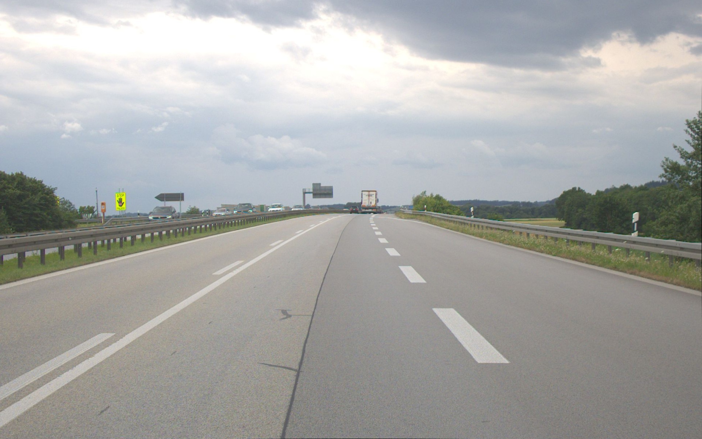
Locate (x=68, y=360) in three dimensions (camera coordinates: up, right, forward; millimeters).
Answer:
(-1332, -2576, 11522)

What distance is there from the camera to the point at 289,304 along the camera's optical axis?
1765 cm

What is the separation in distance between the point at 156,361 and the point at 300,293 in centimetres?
862

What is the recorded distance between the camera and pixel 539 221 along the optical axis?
44188mm

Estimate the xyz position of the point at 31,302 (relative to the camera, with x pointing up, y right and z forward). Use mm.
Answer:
(-1232, -4508, 17830)

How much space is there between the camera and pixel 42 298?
1812cm

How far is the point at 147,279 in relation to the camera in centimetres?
2306

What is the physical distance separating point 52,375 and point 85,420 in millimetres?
2198

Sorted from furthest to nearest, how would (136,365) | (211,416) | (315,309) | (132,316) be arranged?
(315,309)
(132,316)
(136,365)
(211,416)

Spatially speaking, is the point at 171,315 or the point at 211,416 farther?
the point at 171,315

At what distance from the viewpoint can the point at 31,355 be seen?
38.7 ft

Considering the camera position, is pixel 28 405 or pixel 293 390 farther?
pixel 293 390

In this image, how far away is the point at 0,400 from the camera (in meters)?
9.23

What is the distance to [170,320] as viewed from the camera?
15.3 meters

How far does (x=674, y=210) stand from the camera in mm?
44555

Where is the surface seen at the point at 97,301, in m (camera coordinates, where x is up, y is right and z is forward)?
(-1.24, -3.61, 18.00)

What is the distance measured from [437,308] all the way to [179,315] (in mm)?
3773

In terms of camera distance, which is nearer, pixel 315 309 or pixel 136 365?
pixel 136 365

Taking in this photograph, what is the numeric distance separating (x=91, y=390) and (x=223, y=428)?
191 cm

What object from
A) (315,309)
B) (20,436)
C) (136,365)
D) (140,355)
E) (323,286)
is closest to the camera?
(20,436)

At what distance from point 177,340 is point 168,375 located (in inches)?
102

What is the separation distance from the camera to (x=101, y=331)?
13939 millimetres

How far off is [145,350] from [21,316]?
3.90 metres
